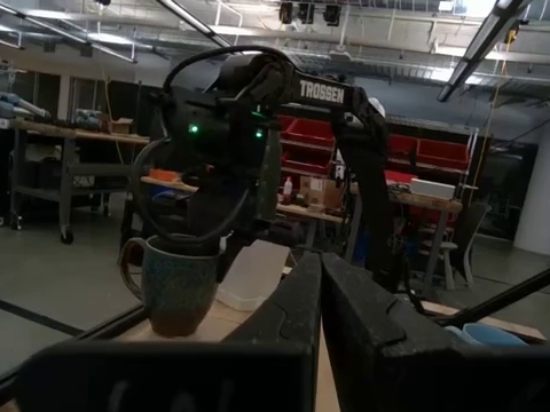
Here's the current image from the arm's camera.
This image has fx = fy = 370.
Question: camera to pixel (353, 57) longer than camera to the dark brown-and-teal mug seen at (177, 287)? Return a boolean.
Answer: true

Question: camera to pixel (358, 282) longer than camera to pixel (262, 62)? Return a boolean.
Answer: false

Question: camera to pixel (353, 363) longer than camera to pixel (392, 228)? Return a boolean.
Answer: false

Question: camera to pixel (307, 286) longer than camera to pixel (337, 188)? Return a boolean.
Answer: false

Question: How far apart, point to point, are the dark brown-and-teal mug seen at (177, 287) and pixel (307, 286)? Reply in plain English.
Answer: About 40.0 cm apart.

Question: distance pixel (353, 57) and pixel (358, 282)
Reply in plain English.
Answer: It's about 500.6 cm.

